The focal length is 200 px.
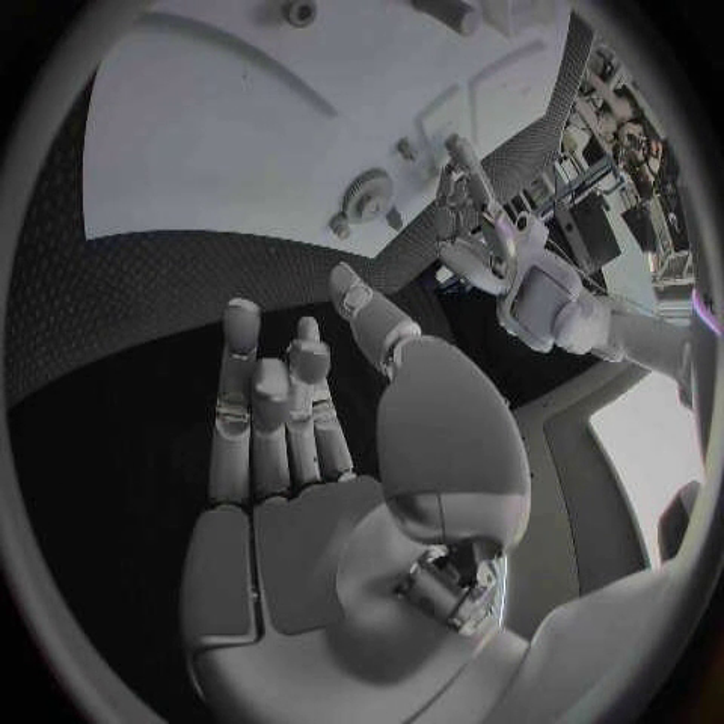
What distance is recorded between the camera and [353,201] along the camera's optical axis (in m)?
0.182

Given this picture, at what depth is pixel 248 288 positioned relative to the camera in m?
0.220

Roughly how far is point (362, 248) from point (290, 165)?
196 mm

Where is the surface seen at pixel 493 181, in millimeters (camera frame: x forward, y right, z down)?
(308, 291, -305)

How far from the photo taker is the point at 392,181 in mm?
197

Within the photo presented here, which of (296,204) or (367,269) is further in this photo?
(367,269)

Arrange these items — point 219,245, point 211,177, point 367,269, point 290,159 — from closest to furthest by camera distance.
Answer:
1. point 211,177
2. point 290,159
3. point 219,245
4. point 367,269

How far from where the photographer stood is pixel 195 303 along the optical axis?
0.582ft

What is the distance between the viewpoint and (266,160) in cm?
10.7

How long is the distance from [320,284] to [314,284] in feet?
0.048

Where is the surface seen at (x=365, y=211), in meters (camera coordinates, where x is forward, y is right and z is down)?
(0.193, 0.010, -0.127)

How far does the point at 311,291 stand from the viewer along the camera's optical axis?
0.338 meters

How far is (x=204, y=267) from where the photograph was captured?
150 mm

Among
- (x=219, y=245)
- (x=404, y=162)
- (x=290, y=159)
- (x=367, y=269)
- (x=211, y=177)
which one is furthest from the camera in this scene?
(x=367, y=269)

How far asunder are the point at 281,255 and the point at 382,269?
0.285 m

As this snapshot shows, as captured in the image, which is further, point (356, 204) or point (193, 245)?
point (356, 204)

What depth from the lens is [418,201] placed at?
263mm

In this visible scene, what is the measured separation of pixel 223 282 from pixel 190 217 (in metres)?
0.086

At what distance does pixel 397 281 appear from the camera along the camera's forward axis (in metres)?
0.601

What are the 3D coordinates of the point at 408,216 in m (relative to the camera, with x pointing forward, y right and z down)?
(0.291, 0.083, -0.188)

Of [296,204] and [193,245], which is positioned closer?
[193,245]

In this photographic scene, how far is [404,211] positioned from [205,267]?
27.3 cm

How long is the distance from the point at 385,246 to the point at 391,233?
39 mm
